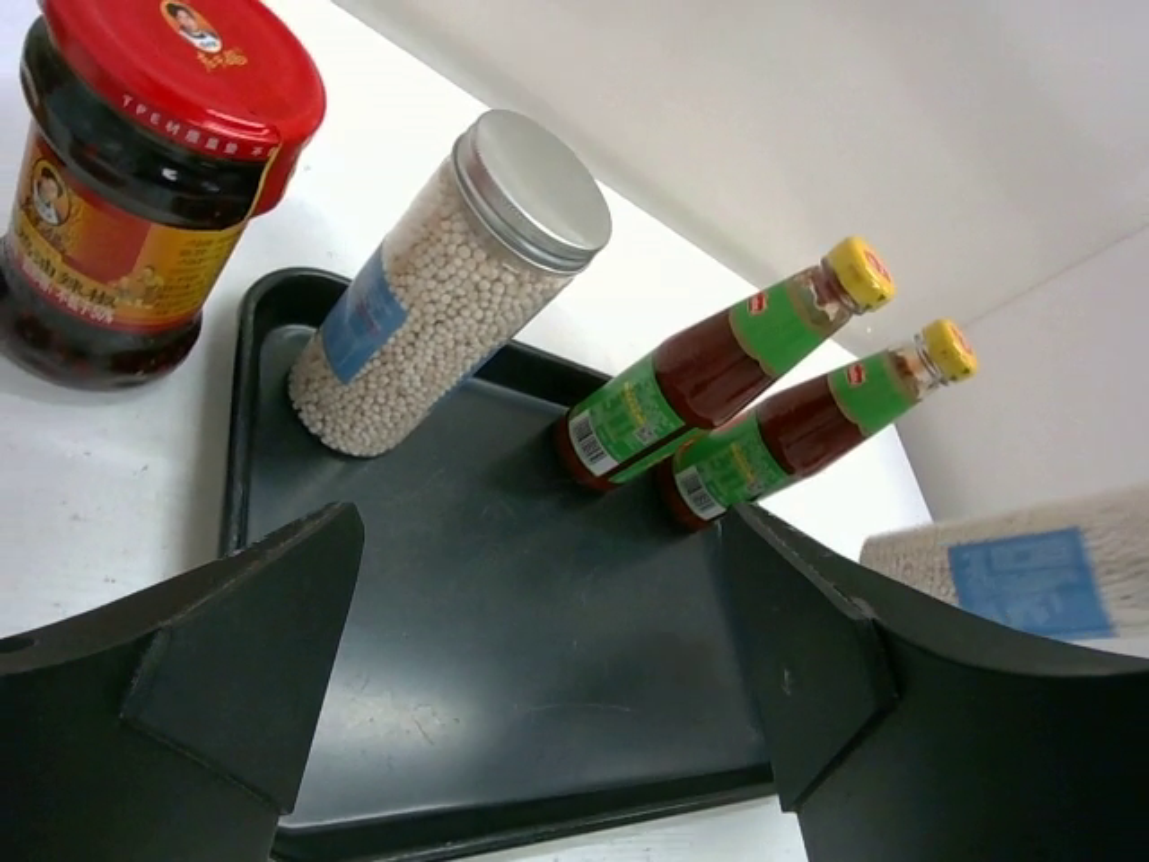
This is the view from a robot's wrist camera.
[request] How far is the amber jar seen at x=173, y=126 from where the picture was taken?
[A] 3.4 inches
[B] 23.3 inches
[C] 6.4 inches
[D] 12.2 inches
[reply] C
[request] How wide is the grey-topped jar seen at x=508, y=219, so I know how far to open the claw?
[A] 1.0 inches
[B] 2.1 inches
[reply] B
[request] What distance is the black tray seen at x=541, y=677 from the camera at?
[A] 12.7 inches
[B] 19.2 inches
[C] 8.3 inches
[reply] A
[request] Which is farther from the spot the photo was taken from, the grey-topped jar seen at x=508, y=219 or the blue label seen at x=368, y=315?
[A] the grey-topped jar
[B] the blue label
[reply] B
